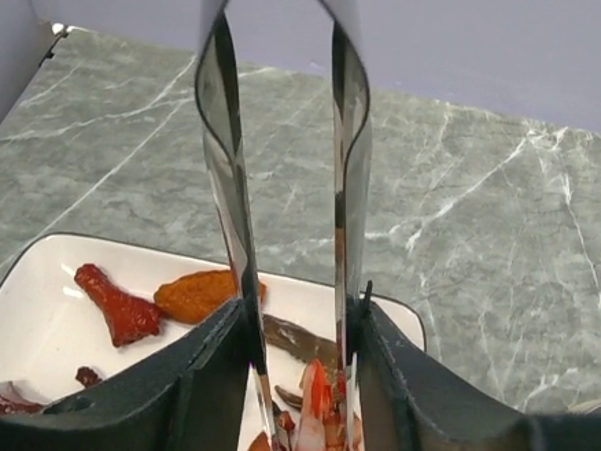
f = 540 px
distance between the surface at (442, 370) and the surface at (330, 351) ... 23.3 cm
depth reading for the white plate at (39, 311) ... 31.9 cm
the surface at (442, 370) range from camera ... 9.2 cm
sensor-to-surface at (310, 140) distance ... 43.6 cm
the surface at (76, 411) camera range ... 7.0 cm
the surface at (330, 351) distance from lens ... 31.9 cm
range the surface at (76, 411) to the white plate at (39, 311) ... 28.0 cm
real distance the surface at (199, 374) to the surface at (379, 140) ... 37.3 cm
